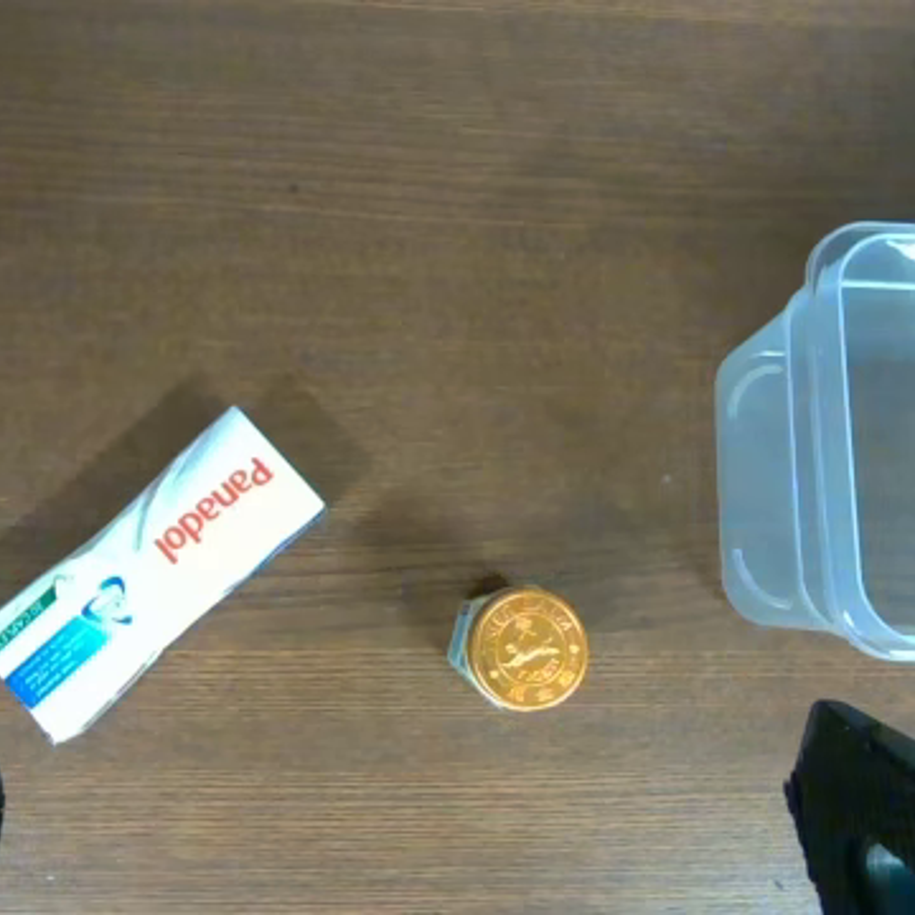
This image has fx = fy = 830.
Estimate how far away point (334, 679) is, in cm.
31.4
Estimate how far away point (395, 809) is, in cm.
30.6
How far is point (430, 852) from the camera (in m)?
0.30
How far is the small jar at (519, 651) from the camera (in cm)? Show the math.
True size ≈ 3.9 cm
Endpoints: (519, 588), (519, 710)
Size in the image = 710 − 588 = 122 px
Distance from the camera = focal length × true size / size in the image = 830 × 3.9 / 122 = 26.5 cm
